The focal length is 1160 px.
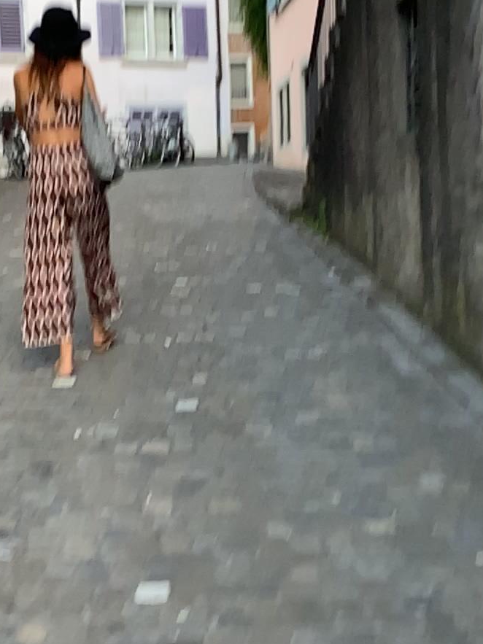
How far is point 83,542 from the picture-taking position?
342 centimetres

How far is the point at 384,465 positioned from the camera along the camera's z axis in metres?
4.17

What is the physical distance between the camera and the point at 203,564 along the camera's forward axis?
131 inches

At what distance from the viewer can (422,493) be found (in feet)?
12.8
